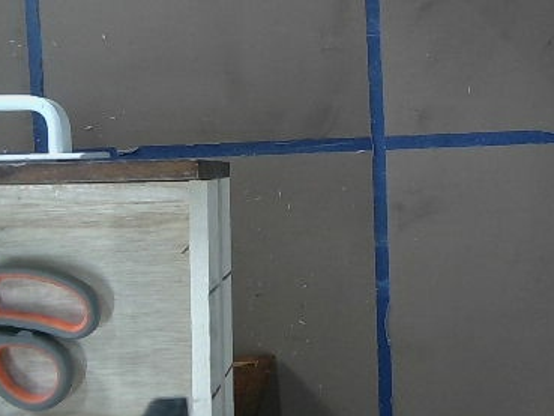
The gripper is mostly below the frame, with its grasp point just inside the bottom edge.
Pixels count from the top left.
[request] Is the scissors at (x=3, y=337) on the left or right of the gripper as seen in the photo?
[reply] left
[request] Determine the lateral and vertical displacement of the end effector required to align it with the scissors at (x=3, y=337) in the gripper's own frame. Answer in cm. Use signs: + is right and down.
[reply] (-20.0, 6.2)
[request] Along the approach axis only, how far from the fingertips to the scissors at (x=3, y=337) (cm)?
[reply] 21.2
